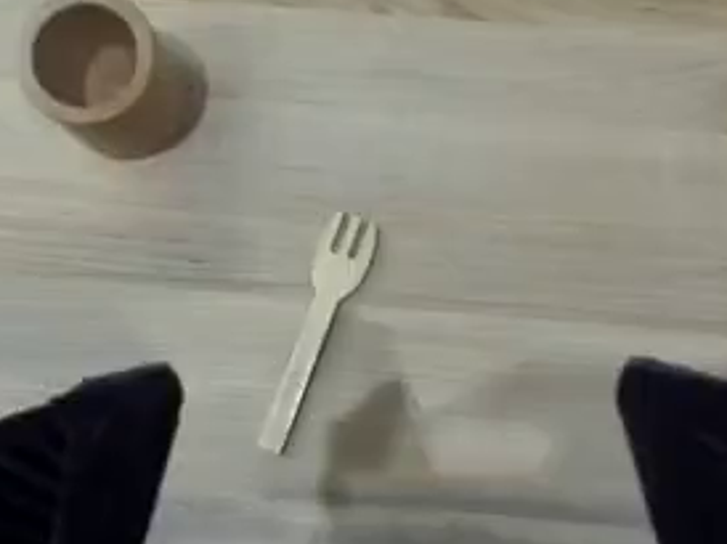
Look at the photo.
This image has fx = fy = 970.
| width of the tan container at (88, 59) in scene | 5.3 centimeters |
| d(the fork at (346, 248), the tan container at (88, 59)) | 14.0 centimeters |
| the tan container at (88, 59) size along longest axis | 7.8 centimeters |
